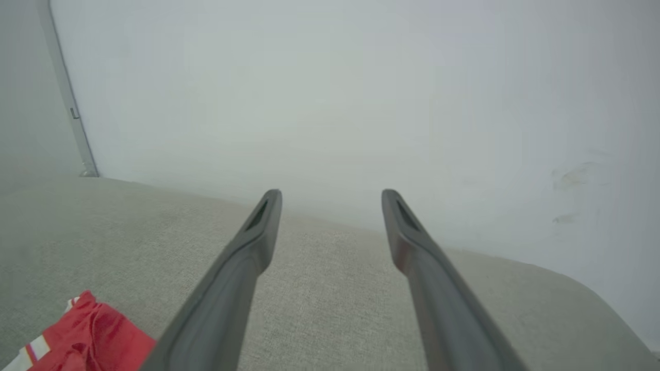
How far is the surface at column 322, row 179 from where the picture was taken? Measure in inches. 25.2 in from the camera.
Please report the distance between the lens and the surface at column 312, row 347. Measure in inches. It's 9.4 in away.
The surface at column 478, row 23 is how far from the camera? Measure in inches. I'd say 17.6 in.
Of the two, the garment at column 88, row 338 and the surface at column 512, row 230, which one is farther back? My answer is the surface at column 512, row 230.
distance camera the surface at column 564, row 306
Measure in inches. Depth: 12.6 in.
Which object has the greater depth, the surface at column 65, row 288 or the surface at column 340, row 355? I'd go with the surface at column 65, row 288.
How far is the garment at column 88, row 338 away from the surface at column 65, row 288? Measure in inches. roughly 5.4 in
